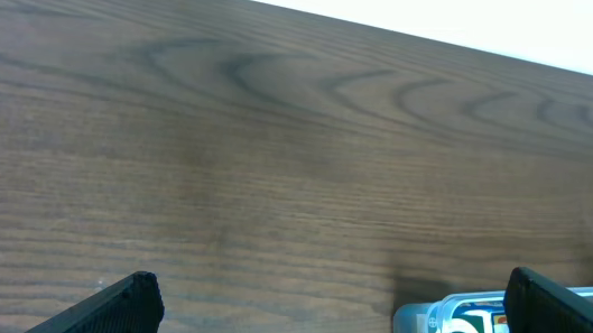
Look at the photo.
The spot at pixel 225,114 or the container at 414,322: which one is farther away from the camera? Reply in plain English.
The spot at pixel 225,114 sits farther back.
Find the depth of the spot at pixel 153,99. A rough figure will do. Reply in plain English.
Roughly 0.36 meters from the viewpoint.
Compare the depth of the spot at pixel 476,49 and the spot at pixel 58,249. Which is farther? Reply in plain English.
Farther: the spot at pixel 476,49
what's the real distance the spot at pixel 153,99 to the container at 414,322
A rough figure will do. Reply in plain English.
Close to 0.32 meters.
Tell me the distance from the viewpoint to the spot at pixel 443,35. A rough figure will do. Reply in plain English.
It's 0.49 meters away.
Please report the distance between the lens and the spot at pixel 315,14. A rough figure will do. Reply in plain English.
It's roughly 0.45 meters from the lens.
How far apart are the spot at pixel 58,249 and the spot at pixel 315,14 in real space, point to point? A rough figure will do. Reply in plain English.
~0.37 meters
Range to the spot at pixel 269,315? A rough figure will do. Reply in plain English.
About 0.33 meters.
